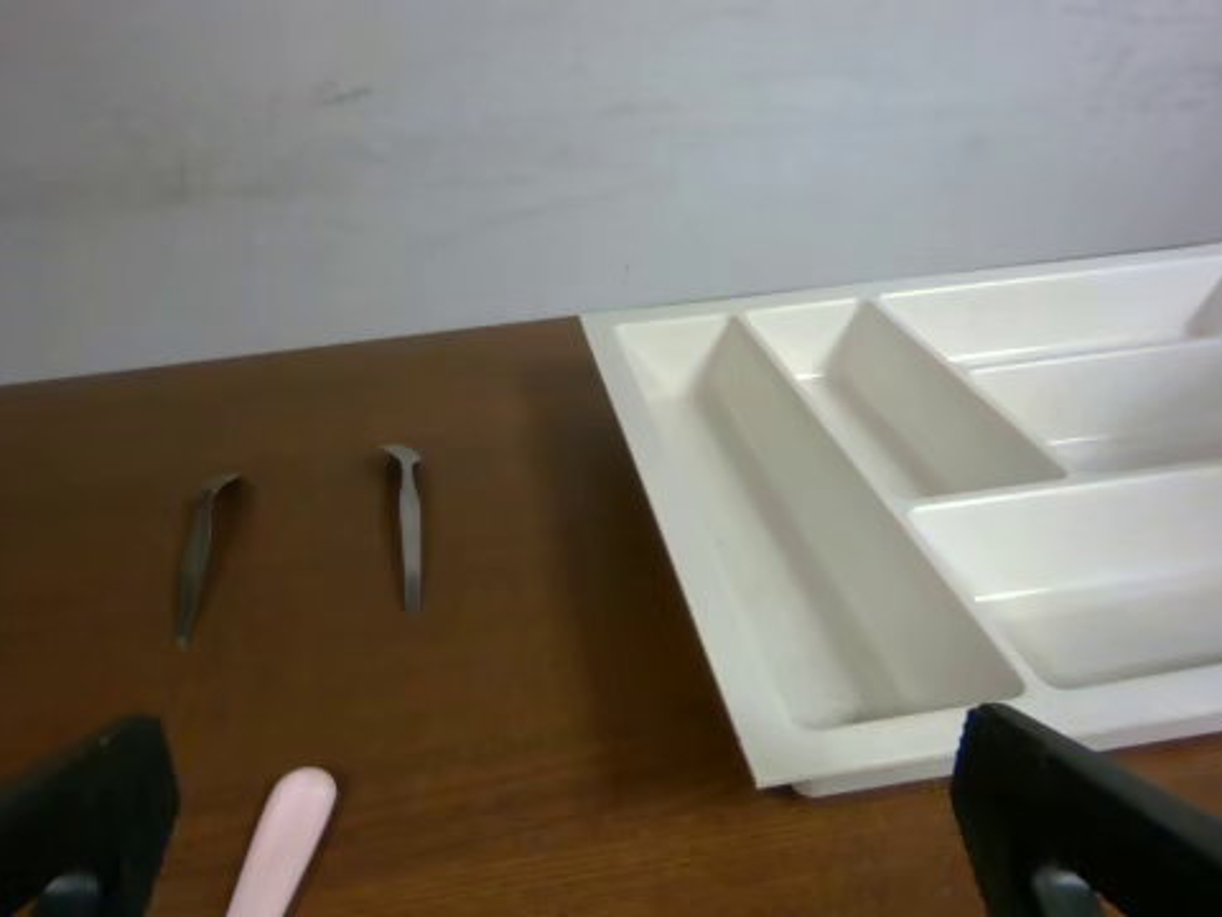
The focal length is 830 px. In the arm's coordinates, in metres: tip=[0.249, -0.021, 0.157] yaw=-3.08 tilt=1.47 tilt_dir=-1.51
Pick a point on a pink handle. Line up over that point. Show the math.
Pink handle: pixel (304, 793)
Spot straight below the gripper: below the picture
Gap right in the picture ≈ -0.098 m
Gap up in the picture ≈ 0.113 m
Picture right, in the arm's axes = (cos(yaw), sin(yaw)) = (cos(-3.08), sin(-3.08)) = (-0.998, -0.062)
Picture up, in the arm's axes = (-sin(yaw), cos(yaw)) = (0.062, -0.998)
Move = gap right × picture right + gap up × picture up = -0.098 × (-0.998, -0.062) + 0.113 × (0.062, -0.998) = (0.105, -0.107) m
Target = tip + move = (0.249, -0.021) + (0.105, -0.107) = (0.354, -0.128) m
Length of the move = √(0.105² + (-0.107)²) = 0.150 m
Lined up to begin with (within 0.02 m)? 0.150 ≥ 0.02, so no
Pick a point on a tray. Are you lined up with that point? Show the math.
Tray: pixel (1103, 393)
Spot straight below the gripper: below the picture
Gap right in the picture ≈ 0.273 m
Gap up in the picture ≈ 0.323 m
Picture right, in the arm's axes = (cos(yaw), sin(yaw)) = (cos(-3.08), sin(-3.08)) = (-0.998, -0.062)
Picture up, in the arm's axes = (-sin(yaw), cos(yaw)) = (0.062, -0.998)
Move = gap right × picture right + gap up × picture up = 0.273 × (-0.998, -0.062) + 0.323 × (0.062, -0.998) = (-0.252, -0.339) m
Target = tip + move = (0.249, -0.021) + (-0.252, -0.339) = (-0.003, -0.360) m
Length of the move = √((-0.252)² + (-0.339)²) = 0.422 m
Lined up (within 0.02 m)? 0.422 ≥ 0.02, so no
